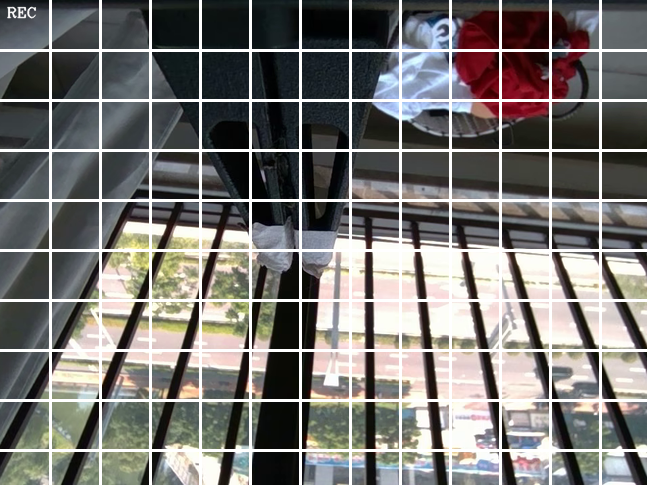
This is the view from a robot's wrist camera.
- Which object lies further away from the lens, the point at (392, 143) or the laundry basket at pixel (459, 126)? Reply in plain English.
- That's the point at (392, 143).
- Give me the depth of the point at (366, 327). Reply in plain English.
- 97.6 cm.
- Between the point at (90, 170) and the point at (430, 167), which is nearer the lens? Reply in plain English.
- The point at (90, 170), it seems.
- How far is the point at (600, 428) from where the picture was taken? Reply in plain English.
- Looks like 87.1 cm.
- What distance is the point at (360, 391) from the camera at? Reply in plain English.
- 90.8 cm or so.
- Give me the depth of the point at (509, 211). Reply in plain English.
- The depth is 121.1 cm.
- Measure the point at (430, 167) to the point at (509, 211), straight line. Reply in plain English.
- roughly 25.1 cm
